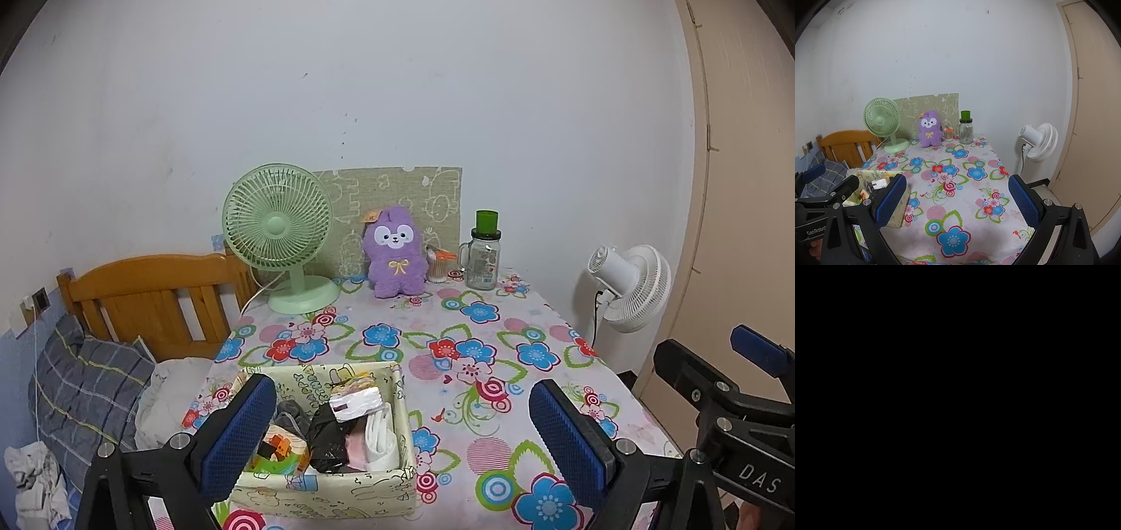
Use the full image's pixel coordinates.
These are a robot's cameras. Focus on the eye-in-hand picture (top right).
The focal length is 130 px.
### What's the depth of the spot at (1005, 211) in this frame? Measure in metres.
It's about 0.308 metres away.

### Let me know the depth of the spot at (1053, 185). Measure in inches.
Around 41.5 inches.

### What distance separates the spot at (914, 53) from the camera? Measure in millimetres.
Around 608 millimetres.

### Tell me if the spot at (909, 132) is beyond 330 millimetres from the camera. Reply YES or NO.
YES

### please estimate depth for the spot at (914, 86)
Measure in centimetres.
I'd estimate 70.0 centimetres.

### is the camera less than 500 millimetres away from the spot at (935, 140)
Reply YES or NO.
NO

